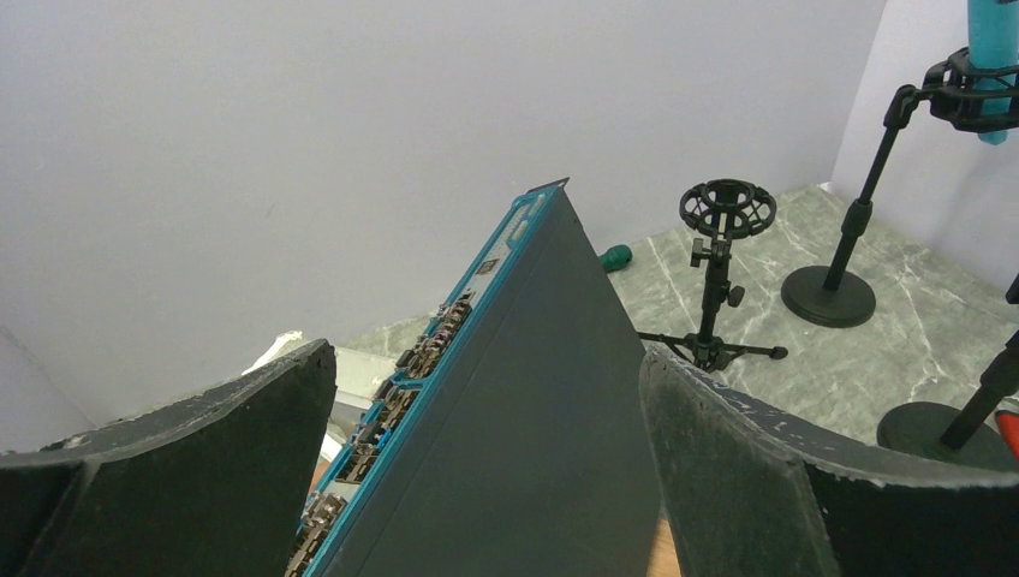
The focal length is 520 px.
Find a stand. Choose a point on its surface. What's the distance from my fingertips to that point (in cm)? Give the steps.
Where the fingertips would meet: pixel (486, 352), depth ~ 14.9 cm
Stand: pixel (727, 207), depth ~ 52.7 cm
Forward = object depth - fingertip depth = 52.7 - 14.9 = 37.8 cm
Right of the fingertips ~ 23.0 cm
Down from the fingertips ~ -10.3 cm
Distance = sqrt(forward**2 + right**2 + down**2) = sqrt(37.8**2 + 23.0**2 + (-10.3)**2) = 45.4 cm
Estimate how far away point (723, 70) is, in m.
0.704
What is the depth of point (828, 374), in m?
0.597
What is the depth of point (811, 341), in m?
0.636
